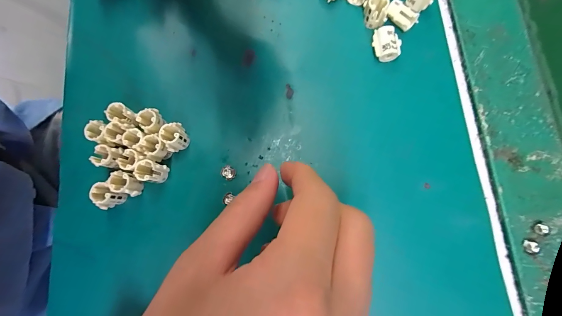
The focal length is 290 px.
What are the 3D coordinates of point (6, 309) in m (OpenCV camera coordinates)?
(-0.255, 0.141, 0.266)

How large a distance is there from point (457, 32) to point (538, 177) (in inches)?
4.67

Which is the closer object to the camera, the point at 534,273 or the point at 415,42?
the point at 534,273

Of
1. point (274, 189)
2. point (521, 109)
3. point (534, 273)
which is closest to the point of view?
point (274, 189)

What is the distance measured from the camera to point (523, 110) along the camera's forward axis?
20.0cm

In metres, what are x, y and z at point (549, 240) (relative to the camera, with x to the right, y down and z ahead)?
(0.170, 0.052, 0.181)

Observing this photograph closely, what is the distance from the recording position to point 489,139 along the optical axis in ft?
0.652

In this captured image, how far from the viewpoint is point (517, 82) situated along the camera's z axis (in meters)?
0.206

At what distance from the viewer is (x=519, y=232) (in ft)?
0.606

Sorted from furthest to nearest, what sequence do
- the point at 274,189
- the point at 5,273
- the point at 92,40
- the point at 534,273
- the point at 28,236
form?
the point at 28,236 → the point at 5,273 → the point at 92,40 → the point at 534,273 → the point at 274,189

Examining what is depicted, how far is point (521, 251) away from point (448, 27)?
167 millimetres

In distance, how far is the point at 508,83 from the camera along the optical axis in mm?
205

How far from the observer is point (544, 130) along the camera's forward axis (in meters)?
0.197

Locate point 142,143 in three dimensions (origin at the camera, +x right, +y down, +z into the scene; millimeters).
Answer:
(-96, -10, 198)

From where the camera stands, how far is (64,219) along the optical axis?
0.721 ft

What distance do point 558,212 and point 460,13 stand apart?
157mm

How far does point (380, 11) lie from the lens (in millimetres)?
208

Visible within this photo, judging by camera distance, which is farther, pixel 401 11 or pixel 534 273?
pixel 401 11

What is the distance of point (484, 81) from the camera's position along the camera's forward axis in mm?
208

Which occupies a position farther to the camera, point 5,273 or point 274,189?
point 5,273

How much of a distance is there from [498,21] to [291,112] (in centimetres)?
17.2

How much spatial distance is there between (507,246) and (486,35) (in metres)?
0.152

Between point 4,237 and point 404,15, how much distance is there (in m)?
0.381
